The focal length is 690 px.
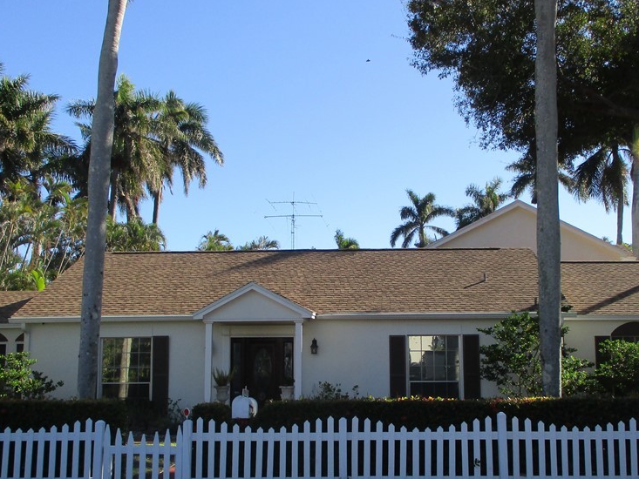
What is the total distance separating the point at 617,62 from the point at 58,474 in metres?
13.0

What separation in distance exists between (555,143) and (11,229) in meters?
27.0

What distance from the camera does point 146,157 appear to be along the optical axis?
36.1m

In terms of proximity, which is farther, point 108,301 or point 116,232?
point 116,232

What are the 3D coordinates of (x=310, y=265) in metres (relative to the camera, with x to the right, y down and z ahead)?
(-0.23, 0.72, 19.02)

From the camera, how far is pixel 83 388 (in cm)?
1207

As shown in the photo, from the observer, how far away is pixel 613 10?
47.5ft

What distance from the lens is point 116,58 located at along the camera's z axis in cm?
1339

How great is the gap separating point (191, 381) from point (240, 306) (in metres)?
2.20

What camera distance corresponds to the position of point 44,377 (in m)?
15.5

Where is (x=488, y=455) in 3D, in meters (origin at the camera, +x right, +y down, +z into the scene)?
(2.23, 2.86, 8.86)

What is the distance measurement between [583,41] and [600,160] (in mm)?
19498

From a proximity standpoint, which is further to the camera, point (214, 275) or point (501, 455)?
point (214, 275)

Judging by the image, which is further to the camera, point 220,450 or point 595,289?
point 595,289

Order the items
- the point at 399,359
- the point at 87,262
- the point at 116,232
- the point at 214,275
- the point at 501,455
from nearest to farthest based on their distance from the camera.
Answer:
1. the point at 501,455
2. the point at 87,262
3. the point at 399,359
4. the point at 214,275
5. the point at 116,232

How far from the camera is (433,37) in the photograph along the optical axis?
15014 mm

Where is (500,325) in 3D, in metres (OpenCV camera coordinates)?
(3.93, 1.86, 14.70)

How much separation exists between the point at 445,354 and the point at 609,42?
7.60 metres

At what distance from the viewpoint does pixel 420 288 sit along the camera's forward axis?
17.1 metres

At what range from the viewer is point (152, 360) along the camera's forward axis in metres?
16.1

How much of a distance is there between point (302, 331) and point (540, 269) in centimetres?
613

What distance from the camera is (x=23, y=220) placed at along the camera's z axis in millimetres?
33612

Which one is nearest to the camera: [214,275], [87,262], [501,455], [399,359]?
[501,455]
